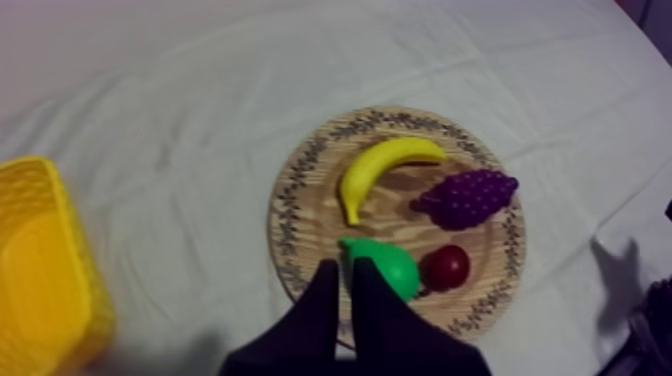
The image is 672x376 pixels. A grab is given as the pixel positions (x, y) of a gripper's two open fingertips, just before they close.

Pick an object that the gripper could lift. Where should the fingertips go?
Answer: [[429, 245], [457, 297]]

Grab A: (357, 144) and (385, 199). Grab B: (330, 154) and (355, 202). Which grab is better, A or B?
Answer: A

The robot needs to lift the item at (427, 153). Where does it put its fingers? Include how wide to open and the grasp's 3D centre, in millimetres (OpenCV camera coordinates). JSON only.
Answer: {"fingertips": [[362, 146], [401, 180]], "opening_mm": 65, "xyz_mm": [57, -35, 484]}

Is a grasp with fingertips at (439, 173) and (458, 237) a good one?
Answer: Yes

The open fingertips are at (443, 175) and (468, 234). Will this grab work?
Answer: Yes

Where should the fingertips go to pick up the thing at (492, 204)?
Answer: [[462, 169], [484, 233]]

